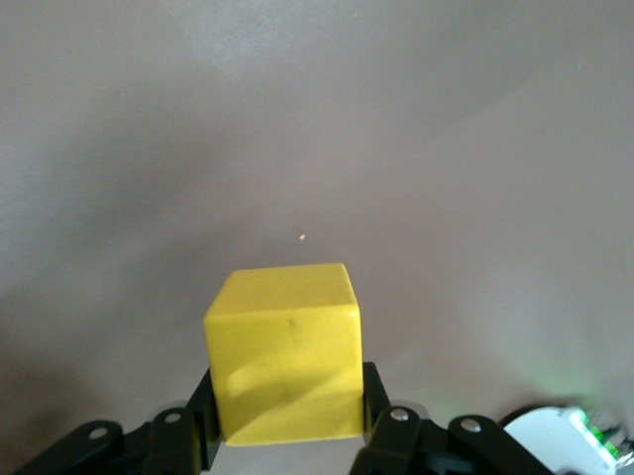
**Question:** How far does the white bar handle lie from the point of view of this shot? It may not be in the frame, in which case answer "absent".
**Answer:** absent

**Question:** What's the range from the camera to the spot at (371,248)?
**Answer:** ~39.8 cm

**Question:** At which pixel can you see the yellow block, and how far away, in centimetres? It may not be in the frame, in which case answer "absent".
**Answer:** (284,352), 12.1 cm

